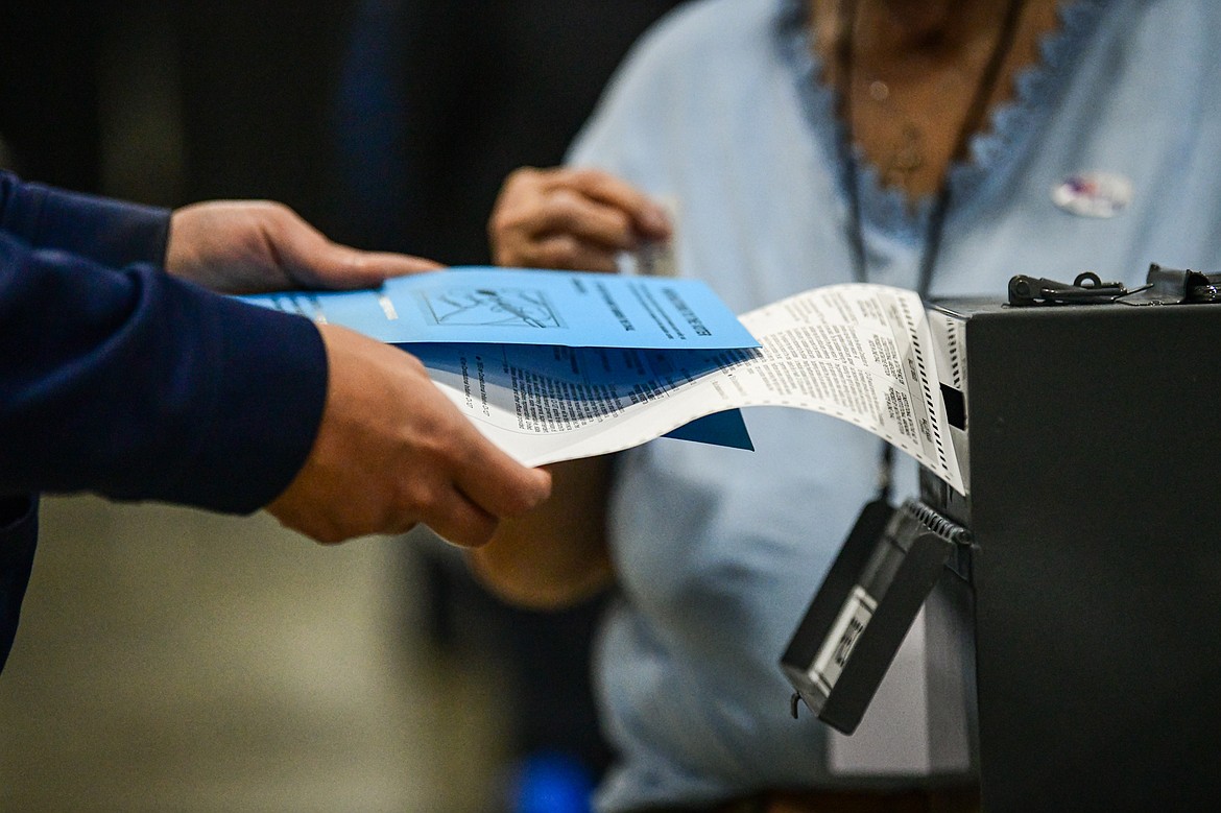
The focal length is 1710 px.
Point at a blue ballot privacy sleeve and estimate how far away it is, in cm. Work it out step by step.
Location: (529, 310)
Edge pixels: (246, 300), (752, 336)
Size in the image = √((752 - 246)² + (336 - 300)²) = 507 px
Actual size ≈ 27.0 cm
Distance = focal length · actual size / size in the image = 1710 · 27.0 / 507 = 91.1 cm
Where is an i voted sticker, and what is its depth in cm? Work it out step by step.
Location: (1093, 194)
Edge pixels: (1051, 195), (1131, 193)
Size in the image = √((1131 - 1051)² + (195 - 193)²) = 80 px
Actual size ≈ 5.4 cm
Distance = focal length · actual size / size in the image = 1710 · 5.4 / 80 = 115.4 cm
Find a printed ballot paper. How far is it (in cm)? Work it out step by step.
Location: (652, 357)
Edge pixels: (246, 297), (940, 381)
Size in the image = √((940 - 246)² + (381 - 297)²) = 699 px
Actual size ≈ 35.1 cm
Distance = focal length · actual size / size in the image = 1710 · 35.1 / 699 = 85.9 cm
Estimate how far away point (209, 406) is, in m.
0.74
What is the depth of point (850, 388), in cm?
82.4
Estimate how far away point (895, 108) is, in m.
1.28
